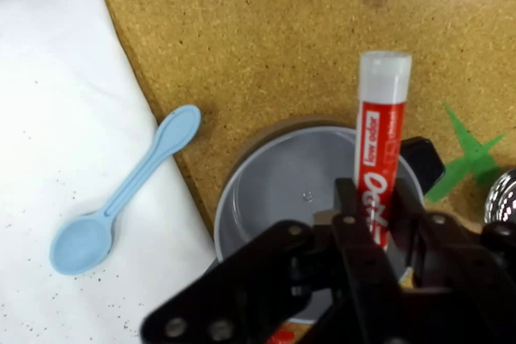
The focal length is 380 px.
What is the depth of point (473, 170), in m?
0.29
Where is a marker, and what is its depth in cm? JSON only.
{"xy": [382, 120], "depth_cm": 14.1}
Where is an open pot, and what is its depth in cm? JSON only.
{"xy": [284, 177], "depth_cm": 26.7}
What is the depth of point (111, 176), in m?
0.24
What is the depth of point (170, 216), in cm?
25.7
